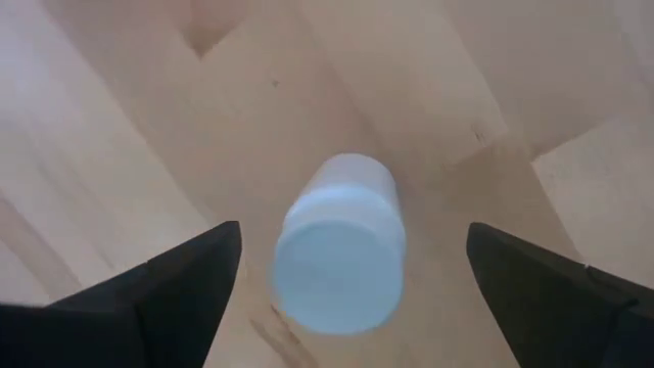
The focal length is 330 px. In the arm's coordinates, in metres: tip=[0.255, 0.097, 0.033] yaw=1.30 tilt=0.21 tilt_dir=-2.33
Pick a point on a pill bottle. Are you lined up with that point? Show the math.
Pill bottle: pixel (342, 245)
Where the gripper would land: (358, 240)
Gap right in the picture ≈ -0.002 m
Gap up in the picture ≈ 0.009 m
Picture right, in the arm's axes = (cos(yaw), sin(yaw)) = (cos(1.30), sin(1.30)) = (0.267, 0.964)
Picture up, in the arm's axes = (-sin(yaw), cos(yaw)) = (-0.964, 0.267)
Move = gap right * picture right + gap up * picture up = -0.002 * (0.267, 0.964) + 0.009 * (-0.964, 0.267) = (-0.009, 0.000) m
New position = tip + move = (0.255, 0.097) + (-0.009, 0.000) = (0.246, 0.097) m
Distance to move = sqrt((-0.009)^2 + 0.000^2) = 0.009 m
Lined up (within 0.02 m)? 0.009 < 0.02, so yes
